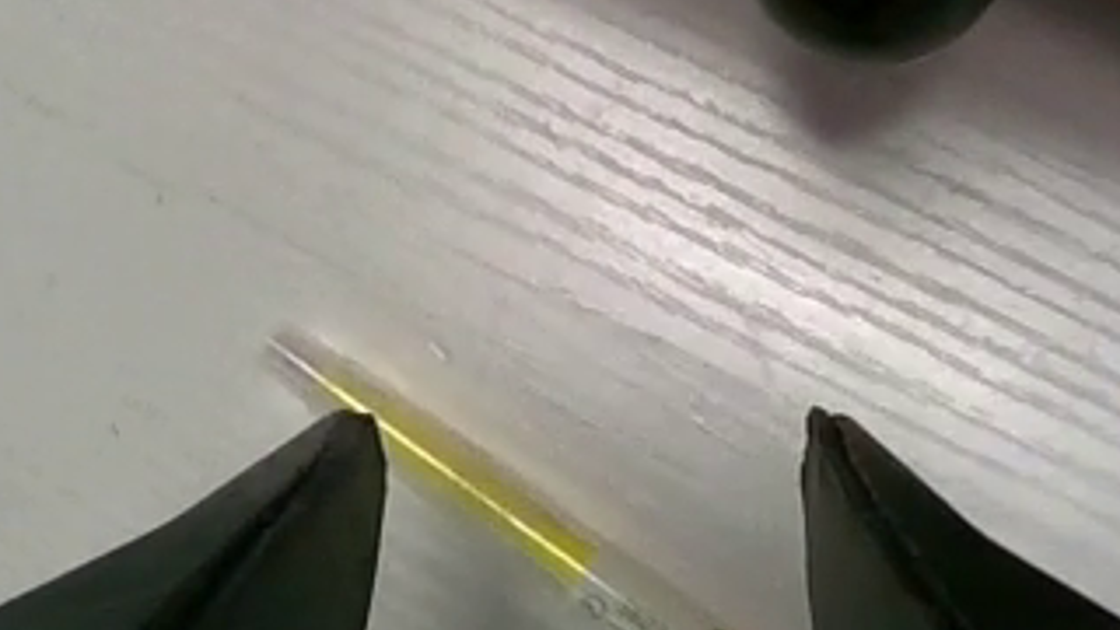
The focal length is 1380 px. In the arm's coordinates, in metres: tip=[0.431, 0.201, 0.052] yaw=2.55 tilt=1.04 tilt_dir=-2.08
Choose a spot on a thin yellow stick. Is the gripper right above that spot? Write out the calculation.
Thin yellow stick: at (481, 481)
Going straight down, the gripper lands at: (635, 459)
Gap right in the image ≈ -0.021 m
Gap up in the image ≈ -0.003 m
Image right, in the arm's axes = (cos(yaw), sin(yaw)) = (cos(2.55), sin(2.55)) = (-0.830, 0.558)
Image up, in the arm's axes = (-sin(yaw), cos(yaw)) = (-0.558, -0.830)
Move = gap right · image right + gap up · image up = -0.021 · (-0.830, 0.558) + (-0.003) · (-0.558, -0.830) = (0.019, -0.009) m
Goal = tip + move = (0.431, 0.201) + (0.019, -0.009) = (0.450, 0.192) m
Length of the move = √(0.019² + (-0.009)²) = 0.021 m
Lined up (within 0.02 m)? 0.021 ≥ 0.02, so no
